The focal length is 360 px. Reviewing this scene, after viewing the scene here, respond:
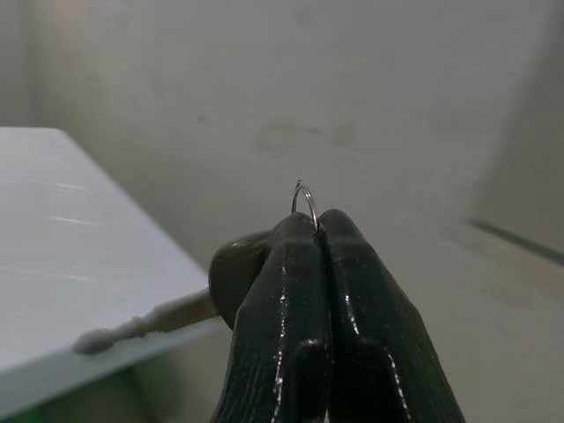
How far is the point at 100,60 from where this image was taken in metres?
0.862

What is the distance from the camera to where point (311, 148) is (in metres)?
0.390

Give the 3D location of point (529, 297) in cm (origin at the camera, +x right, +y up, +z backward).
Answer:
(17.0, -6.4, -24.5)

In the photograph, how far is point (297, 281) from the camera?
0.064m

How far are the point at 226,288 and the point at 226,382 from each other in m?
0.047

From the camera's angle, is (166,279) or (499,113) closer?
(499,113)

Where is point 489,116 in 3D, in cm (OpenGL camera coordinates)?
(14.5, 6.1, -25.0)

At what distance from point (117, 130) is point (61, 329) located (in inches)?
26.50

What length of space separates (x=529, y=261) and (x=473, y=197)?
0.182 feet

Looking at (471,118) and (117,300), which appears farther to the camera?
(117,300)

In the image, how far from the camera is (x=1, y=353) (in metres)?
0.255

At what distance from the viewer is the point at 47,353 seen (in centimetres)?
26.0

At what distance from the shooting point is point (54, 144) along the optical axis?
79.4 centimetres

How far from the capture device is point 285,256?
0.230 ft

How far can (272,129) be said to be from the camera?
436 mm

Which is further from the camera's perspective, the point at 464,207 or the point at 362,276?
the point at 464,207

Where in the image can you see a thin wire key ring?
(305,195)

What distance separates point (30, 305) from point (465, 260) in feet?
1.179
